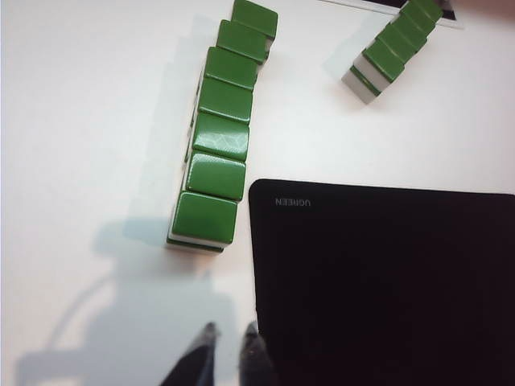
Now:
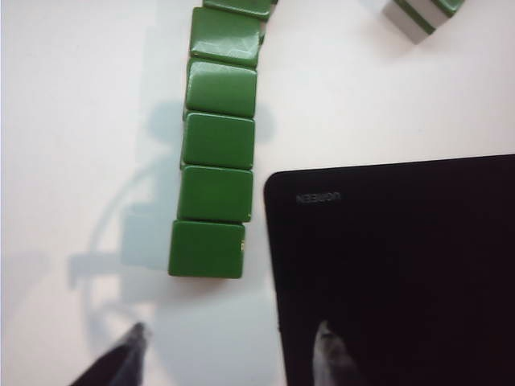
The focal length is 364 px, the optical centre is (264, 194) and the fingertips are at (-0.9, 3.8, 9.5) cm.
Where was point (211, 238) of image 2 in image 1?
[210, 208]
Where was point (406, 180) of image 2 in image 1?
[362, 199]
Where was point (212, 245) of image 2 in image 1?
[211, 214]
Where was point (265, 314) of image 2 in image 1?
[245, 294]
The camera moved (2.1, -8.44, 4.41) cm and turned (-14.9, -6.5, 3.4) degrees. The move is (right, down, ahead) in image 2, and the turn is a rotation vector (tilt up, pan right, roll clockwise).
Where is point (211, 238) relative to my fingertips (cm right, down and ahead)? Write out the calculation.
Same point in image 1: (210, 208)
Lens distortion: small
Corrected for the turn = (210, 208) rotated by (14.9, 6.5, -3.4) degrees = (249, 114)
Shift in y = 114 - 238 = -124 px
Pixels from centre = 114 - 194 = -80 px
Depth = (focal length × move down - pixels from centre × move ahead) / shift = (364 × (-8.44) - (-80) × 4.41) / (-124) = (-3072.16 - (-352.8)) / (-124) = -2719.36 / (-124) = 21.9 cm
Right of the camera = (x - centre x) × depth / focal length = (211 - 264) × 21.9 / 364 = -3.2 cm
Down from the camera = (y - centre y) × depth / focal length = (238 - 194) × 21.9 / 364 = 2.6 cm
From the fingertips = (right, down, depth) - fingertips = (-3.2, 2.6, 21.9) - (-0.9, 3.8, 9.5) = (-2.3, -1.2, 12.4) cm
Between the fingers? no
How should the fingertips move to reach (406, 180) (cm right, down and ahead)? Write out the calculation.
Same point in image 1: (362, 199)
Lens distortion: small
Corrected for the turn = (362, 199) rotated by (14.9, 6.5, -3.4) degrees = (409, 93)
Shift in y = 93 - 180 = -87 px
Pixels from centre = 93 - 194 = -101 px
Depth = (focal length × move down - pixels from centre × move ahead) / shift = (364 × (-8.44) - (-101) × 4.41) / (-87) = (-3072.16 - (-445.41)) / (-87) = -2626.75 / (-87) = 30.2 cm
Right of the camera = (x - centre x) × depth / focal length = (406 - 264) × 30.2 / 364 = 11.8 cm
Down from the camera = (y - centre y) × depth / focal length = (180 - 194) × 30.2 / 364 = -1.2 cm
From the fingertips = (right, down, depth) - fingertips = (11.8, -1.2, 30.2) - (-0.9, 3.8, 9.5) = (12.7, -5.0, 20.7) cm
Between the fingers? no
